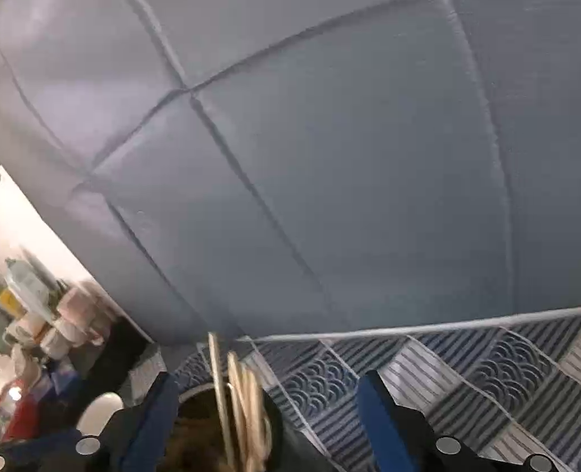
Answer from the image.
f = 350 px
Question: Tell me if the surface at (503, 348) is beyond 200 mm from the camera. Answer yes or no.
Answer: Yes

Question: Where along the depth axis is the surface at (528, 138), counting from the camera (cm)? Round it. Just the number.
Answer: 20

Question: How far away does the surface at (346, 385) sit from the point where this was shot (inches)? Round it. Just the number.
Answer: 14

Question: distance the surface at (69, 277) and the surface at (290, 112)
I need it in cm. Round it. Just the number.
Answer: 54

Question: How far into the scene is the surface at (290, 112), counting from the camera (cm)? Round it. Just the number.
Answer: 25

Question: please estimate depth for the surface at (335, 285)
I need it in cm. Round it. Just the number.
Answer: 36

